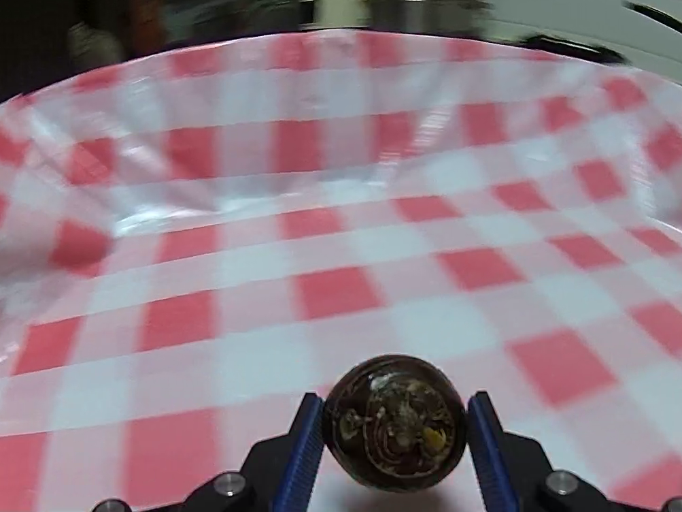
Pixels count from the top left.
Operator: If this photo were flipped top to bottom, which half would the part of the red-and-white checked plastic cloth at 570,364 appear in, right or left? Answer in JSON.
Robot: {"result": "right"}
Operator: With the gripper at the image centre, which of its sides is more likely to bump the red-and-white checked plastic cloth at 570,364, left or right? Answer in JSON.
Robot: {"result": "right"}
